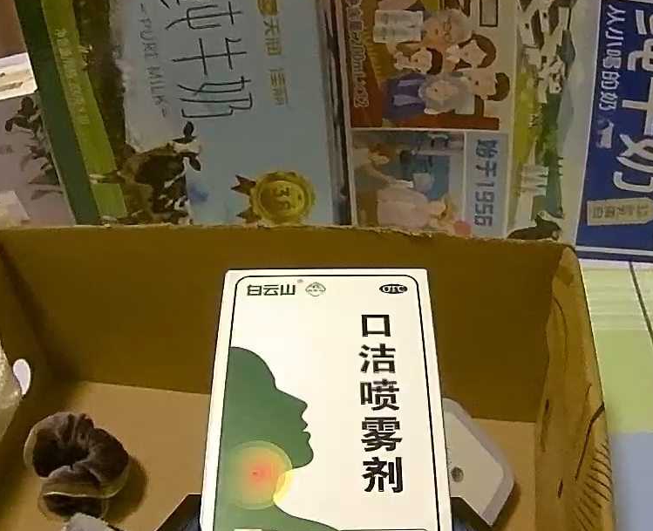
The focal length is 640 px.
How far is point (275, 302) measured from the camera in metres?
0.15

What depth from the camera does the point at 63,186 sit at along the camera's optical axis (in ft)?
1.50

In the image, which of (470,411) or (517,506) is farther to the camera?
(470,411)

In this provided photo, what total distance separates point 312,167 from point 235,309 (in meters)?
0.31

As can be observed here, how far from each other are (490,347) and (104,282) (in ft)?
0.72

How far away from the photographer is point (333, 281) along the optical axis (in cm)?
15.8

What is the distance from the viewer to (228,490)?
123mm

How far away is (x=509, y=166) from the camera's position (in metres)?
0.47

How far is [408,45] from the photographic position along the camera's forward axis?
16.88 inches

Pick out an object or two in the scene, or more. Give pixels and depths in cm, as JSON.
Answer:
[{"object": "carton", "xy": [574, 362], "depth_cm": 24.4}]

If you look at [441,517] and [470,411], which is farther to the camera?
[470,411]

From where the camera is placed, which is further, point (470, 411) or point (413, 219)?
point (413, 219)

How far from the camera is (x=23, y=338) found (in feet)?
1.27

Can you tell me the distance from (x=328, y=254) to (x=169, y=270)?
0.295 ft

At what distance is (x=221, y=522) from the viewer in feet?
0.39

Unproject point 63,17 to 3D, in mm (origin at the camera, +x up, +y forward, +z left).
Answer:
(168, 382, 170)

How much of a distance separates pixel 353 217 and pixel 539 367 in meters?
0.22

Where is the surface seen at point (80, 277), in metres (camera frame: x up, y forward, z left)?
(-0.004, 0.364, 0.144)
